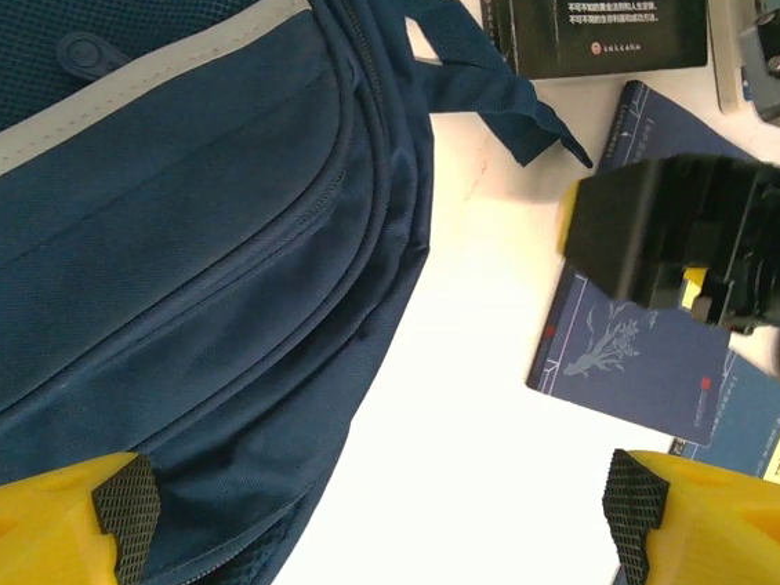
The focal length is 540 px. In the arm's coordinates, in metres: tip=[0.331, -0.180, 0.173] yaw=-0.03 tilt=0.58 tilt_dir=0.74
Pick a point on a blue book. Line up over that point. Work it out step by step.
Blue book: at (762, 433)
Going straight down, the gripper lands at: (253, 363)
Error right in the image ≈ 0.367 m
Error up in the image ≈ -0.097 m
Image right, in the arm's axes = (cos(yaw), sin(yaw)) = (cos(-0.03), sin(-0.03)) = (1.000, -0.030)
Image up, in the arm's axes = (-sin(yaw), cos(yaw)) = (0.030, 1.000)
Move = error right * image right + error up * image up = 0.367 * (1.000, -0.030) + (-0.097) * (0.030, 1.000) = (0.364, -0.108) m
New position = tip + move = (0.331, -0.180) + (0.364, -0.108) = (0.695, -0.288) m
Length of the move = sqrt(0.364^2 + (-0.108)^2) = 0.380 m
Lined up before moving (within 0.02 m)? 0.380 >= 0.02, so no
